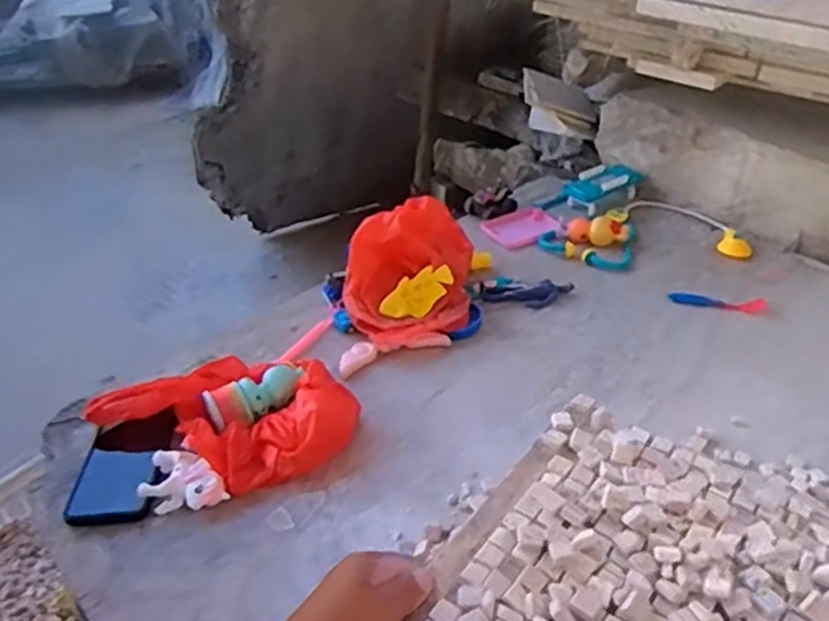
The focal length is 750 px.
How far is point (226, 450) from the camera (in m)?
0.810
